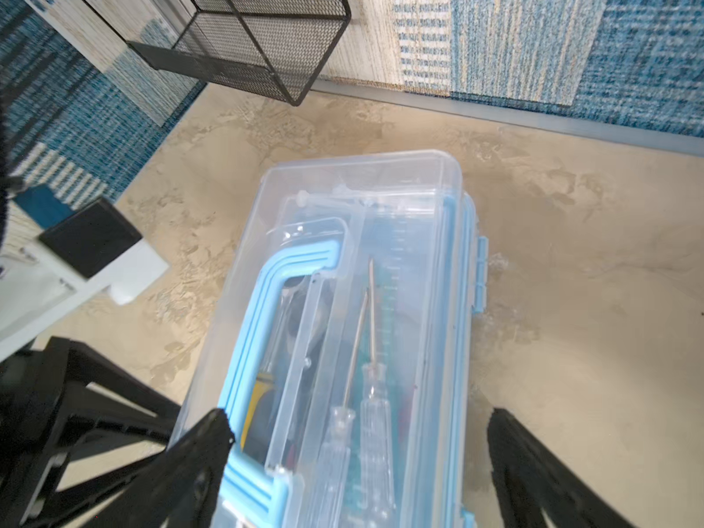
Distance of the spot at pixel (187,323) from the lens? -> Close to 35.9 cm.
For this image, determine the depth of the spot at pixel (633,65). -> Its depth is about 24.8 cm.
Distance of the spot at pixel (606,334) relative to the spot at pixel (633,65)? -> Approximately 21.8 cm.
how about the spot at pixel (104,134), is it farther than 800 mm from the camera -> No
